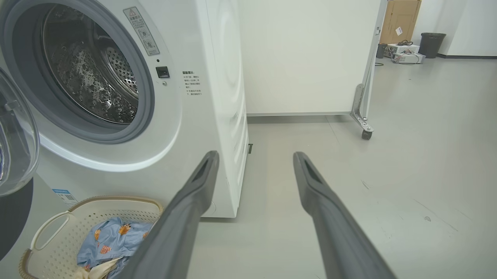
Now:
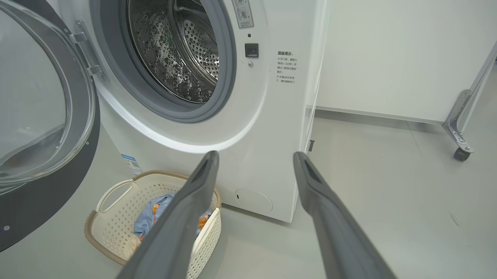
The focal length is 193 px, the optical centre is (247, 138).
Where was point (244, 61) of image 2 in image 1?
[158, 81]
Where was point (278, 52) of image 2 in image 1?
[182, 72]
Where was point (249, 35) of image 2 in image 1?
[158, 60]
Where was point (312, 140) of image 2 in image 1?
[250, 143]
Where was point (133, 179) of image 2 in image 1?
[69, 211]
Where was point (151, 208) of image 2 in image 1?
[93, 236]
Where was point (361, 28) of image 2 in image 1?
[272, 44]
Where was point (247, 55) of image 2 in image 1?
[160, 77]
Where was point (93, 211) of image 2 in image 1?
[27, 250]
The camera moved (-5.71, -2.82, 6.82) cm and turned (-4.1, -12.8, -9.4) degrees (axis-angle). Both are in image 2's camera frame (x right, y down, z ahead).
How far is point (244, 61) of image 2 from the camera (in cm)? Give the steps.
Match in image 1: (158, 81)
Lens distortion: small
Without the rotation = (158, 81) rotated by (4.1, 12.8, 9.4) degrees = (215, 60)
Parallax in x = 215 - 244 = -29 px
Pixels from centre = 215 - 247 = -32 px
Depth = (focal length * move right - pixels from centre * move ahead) / parallax = (193 * (-5.71) - (-32) * 6.82) / (-29) = (-1102.03 - (-218.24)) / (-29) = -883.79 / (-29) = 30.5 cm
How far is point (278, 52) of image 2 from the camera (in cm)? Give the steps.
Match in image 1: (182, 72)
Lens distortion: small
Without the rotation = (182, 72) rotated by (4.1, 12.8, 9.4) degrees = (238, 53)
Parallax in x = 238 - 278 = -40 px
Pixels from centre = 238 - 247 = -9 px
Depth = (focal length * move right - pixels from centre * move ahead) / parallax = (193 * (-5.71) - (-9) * 6.82) / (-40) = (-1102.03 - (-61.38)) / (-40) = -1040.65 / (-40) = 26.0 cm
